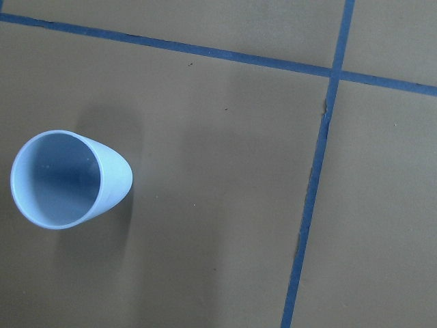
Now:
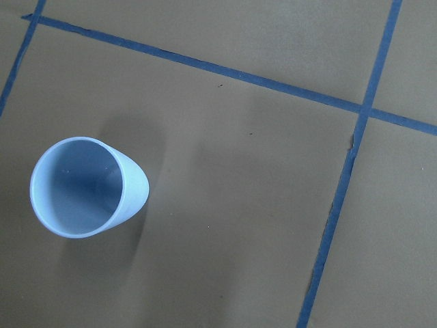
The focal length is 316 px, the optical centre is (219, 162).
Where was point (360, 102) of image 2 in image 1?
[330, 66]
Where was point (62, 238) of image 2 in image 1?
[51, 231]
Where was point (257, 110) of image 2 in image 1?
[230, 85]
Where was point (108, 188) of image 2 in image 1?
[91, 179]
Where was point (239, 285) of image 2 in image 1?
[230, 257]
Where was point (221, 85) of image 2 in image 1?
[191, 64]
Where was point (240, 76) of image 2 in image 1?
[209, 52]
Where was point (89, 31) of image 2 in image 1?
[52, 23]
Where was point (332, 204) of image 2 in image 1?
[312, 169]
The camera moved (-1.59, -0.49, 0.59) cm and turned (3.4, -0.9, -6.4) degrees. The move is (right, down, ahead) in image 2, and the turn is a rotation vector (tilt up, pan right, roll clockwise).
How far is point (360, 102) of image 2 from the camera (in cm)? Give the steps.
Same point in image 1: (330, 66)
Lens distortion: small
Corrected for the turn = (330, 66) rotated by (-3.4, 0.9, 6.4) degrees = (343, 99)
Shift in x = 343 - 360 = -17 px
Pixels from centre = 343 - 219 = 124 px
Depth = (focal length * move right - pixels from centre * move ahead) / shift = (316 * (-1.59) - 124 * 0.59) / (-17) = (-502.44 - 73.16) / (-17) = -575.6 / (-17) = 33.9 cm
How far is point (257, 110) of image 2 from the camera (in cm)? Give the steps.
Same point in image 1: (230, 85)
Lens distortion: small
Corrected for the turn = (230, 85) rotated by (-3.4, 0.9, 6.4) degrees = (242, 106)
Shift in x = 242 - 257 = -15 px
Pixels from centre = 242 - 219 = 23 px
Depth = (focal length * move right - pixels from centre * move ahead) / shift = (316 * (-1.59) - 23 * 0.59) / (-15) = (-502.44 - 13.57) / (-15) = -516.01 / (-15) = 34.4 cm
